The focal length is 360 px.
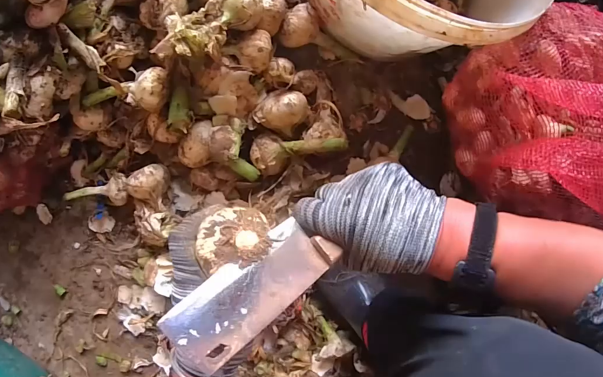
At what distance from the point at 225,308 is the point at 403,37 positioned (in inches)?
12.44

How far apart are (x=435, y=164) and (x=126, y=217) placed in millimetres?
465

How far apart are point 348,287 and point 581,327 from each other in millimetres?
316

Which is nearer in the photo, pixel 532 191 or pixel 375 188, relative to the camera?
pixel 375 188

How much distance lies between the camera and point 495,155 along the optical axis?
14.06 inches

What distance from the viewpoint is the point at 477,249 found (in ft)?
0.863

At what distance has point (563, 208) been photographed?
352 millimetres

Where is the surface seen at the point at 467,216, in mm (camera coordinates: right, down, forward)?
(140, 20, 281)

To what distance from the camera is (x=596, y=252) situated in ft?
0.728

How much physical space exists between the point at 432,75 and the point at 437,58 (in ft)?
0.099

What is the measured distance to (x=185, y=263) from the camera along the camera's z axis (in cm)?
26.6

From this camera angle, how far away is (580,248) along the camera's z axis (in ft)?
0.750

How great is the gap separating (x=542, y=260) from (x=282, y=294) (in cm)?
21.3

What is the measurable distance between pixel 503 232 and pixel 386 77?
12.26 inches

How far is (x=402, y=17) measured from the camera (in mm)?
272

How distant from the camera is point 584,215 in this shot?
332 millimetres

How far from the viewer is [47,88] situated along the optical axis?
29.5 cm

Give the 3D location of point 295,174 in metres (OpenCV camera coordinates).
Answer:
(-0.008, -0.019, 0.484)

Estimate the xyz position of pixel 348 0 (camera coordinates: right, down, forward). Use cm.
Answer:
(4.6, -18.9, 32.3)
